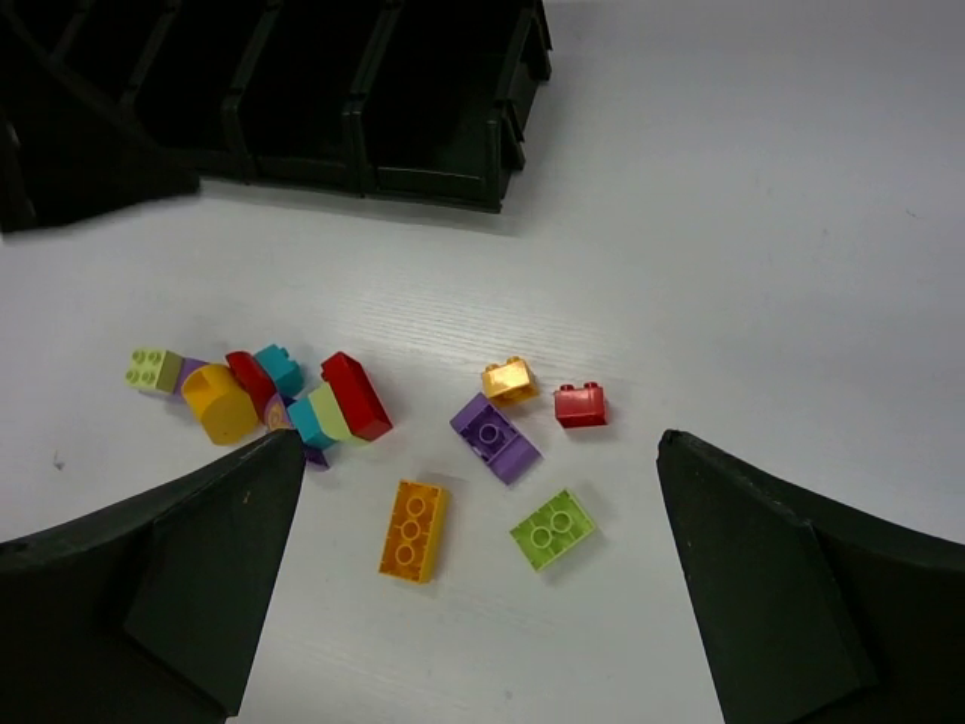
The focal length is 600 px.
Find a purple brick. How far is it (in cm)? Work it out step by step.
Pixel: (501, 445)
Opposite edges: (462, 408), (525, 471)
Apparent size = √((525 − 462)² + (471 − 408)²) = 89 px
Physical size ≈ 6.1 cm
Distance from the camera = focal length × physical size ÷ apparent size = 600 × 6.1 ÷ 89 = 41.1 cm
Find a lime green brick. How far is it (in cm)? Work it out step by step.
Pixel: (561, 524)
Opposite edges: (523, 552), (580, 508)
Apparent size = √((580 − 523)² + (552 − 508)²) = 72 px
Physical size ≈ 4.6 cm
Distance from the camera = focal length × physical size ÷ apparent size = 600 × 4.6 ÷ 72 = 38.3 cm
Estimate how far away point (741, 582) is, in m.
0.101
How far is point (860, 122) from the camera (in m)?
0.422
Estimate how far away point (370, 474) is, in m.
0.441
